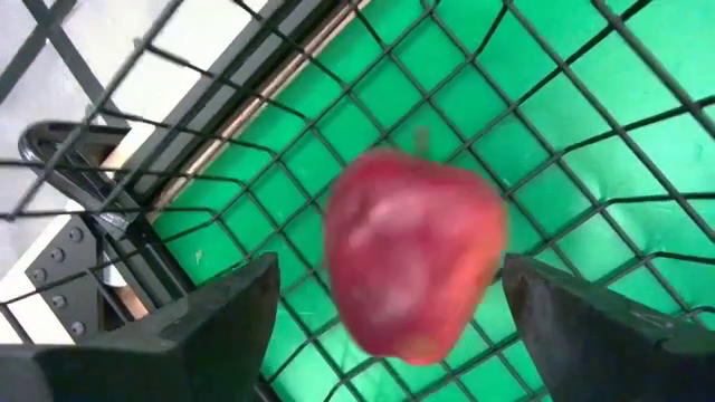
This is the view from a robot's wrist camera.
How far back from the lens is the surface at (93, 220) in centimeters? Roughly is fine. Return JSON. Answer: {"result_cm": 20}
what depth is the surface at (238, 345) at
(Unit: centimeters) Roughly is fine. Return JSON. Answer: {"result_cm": 8}
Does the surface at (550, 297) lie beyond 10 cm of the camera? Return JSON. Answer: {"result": false}
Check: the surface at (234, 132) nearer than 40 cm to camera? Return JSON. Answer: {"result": true}
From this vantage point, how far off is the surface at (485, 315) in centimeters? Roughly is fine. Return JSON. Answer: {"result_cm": 17}
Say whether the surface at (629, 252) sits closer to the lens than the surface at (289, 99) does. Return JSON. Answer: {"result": true}
